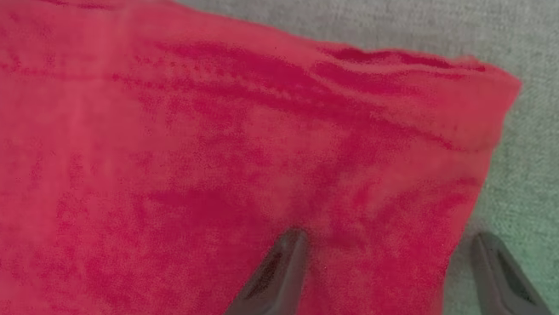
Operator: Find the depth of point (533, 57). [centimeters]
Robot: 12.6
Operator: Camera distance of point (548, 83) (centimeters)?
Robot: 12.3
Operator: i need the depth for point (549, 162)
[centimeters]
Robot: 11.8
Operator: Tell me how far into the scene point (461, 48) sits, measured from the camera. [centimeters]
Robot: 12.9
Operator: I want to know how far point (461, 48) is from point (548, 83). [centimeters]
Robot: 3.1
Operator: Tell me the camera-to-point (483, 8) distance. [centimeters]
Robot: 13.1
